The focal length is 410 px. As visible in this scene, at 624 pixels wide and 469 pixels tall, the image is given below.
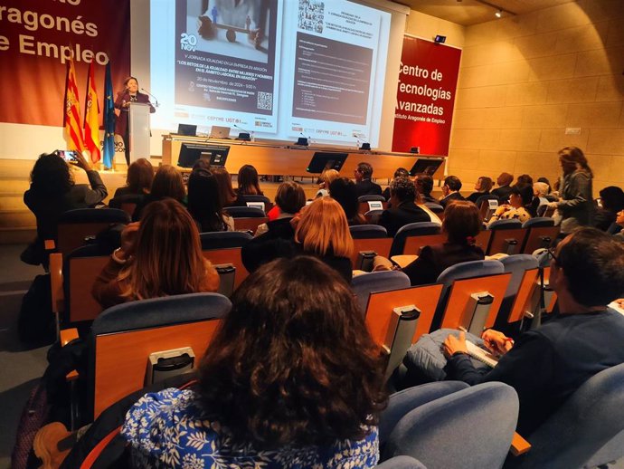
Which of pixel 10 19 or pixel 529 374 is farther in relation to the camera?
pixel 10 19

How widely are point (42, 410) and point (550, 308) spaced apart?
269 centimetres

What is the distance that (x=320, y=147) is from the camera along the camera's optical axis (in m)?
7.83

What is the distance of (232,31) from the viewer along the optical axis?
7039mm

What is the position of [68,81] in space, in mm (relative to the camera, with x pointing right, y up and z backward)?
(-3628, 2269, -6094)

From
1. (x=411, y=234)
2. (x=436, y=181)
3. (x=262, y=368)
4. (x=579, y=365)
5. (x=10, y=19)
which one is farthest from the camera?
(x=436, y=181)

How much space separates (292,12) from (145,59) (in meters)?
2.82

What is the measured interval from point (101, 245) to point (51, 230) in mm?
1120

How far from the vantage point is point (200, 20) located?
671cm

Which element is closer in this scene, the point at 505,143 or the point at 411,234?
the point at 411,234

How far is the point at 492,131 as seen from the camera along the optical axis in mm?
9820

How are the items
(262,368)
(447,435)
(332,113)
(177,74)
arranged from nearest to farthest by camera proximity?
(262,368), (447,435), (177,74), (332,113)

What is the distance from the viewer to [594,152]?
26.2ft

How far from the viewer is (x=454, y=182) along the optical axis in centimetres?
526

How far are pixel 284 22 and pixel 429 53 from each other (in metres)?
4.15

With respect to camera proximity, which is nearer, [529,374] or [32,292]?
[529,374]

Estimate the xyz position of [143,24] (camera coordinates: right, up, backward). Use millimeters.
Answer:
(-2698, 3348, -6547)

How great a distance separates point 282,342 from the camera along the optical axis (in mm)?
695

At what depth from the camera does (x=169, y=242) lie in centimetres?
154

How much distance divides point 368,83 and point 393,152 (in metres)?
1.60

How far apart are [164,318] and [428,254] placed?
1.51m

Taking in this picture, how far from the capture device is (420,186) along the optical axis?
186 inches

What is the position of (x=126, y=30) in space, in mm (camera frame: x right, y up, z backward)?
(-2939, 3225, -6473)
